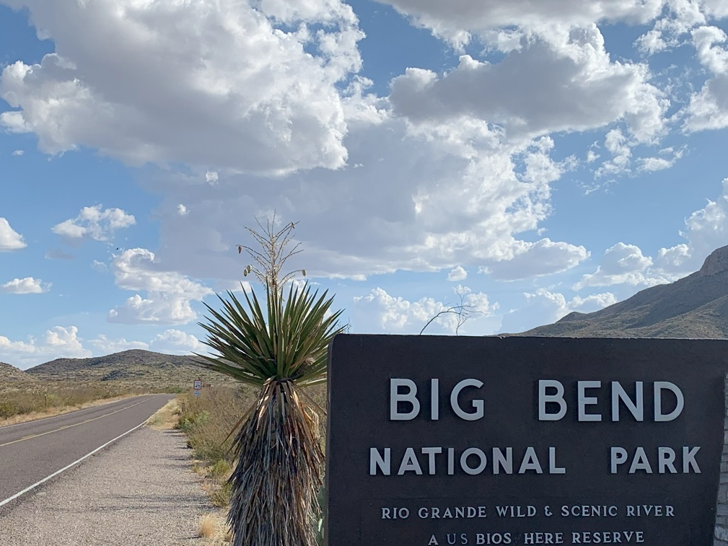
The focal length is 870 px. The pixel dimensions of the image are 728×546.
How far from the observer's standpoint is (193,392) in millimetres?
70794

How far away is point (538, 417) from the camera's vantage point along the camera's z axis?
6.99 meters

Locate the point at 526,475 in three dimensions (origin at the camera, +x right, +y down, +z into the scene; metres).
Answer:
(1.33, 1.66, 6.91)

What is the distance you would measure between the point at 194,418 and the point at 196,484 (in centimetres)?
1631

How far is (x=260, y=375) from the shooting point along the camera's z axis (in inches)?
323

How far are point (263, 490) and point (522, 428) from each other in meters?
2.49

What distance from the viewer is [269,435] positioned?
7960mm

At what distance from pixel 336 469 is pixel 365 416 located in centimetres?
48

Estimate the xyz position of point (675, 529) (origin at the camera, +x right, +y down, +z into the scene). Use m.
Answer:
(2.59, 2.13, 6.90)

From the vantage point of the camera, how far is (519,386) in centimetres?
703

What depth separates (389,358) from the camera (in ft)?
22.8

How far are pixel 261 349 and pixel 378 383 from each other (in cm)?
168

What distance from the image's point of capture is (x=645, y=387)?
713 centimetres

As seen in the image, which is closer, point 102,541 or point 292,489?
point 292,489

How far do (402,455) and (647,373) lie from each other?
2195mm

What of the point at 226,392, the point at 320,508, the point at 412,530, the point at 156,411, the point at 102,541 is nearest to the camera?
the point at 412,530

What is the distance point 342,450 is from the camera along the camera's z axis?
22.3 feet

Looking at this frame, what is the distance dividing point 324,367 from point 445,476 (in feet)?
6.39

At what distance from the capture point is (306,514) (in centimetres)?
792

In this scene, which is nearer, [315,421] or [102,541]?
[315,421]

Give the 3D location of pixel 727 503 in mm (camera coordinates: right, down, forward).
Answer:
(2952, 1874, 6753)

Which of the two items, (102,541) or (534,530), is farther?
(102,541)

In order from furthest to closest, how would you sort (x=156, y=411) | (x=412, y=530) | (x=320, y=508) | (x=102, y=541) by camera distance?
(x=156, y=411), (x=102, y=541), (x=320, y=508), (x=412, y=530)
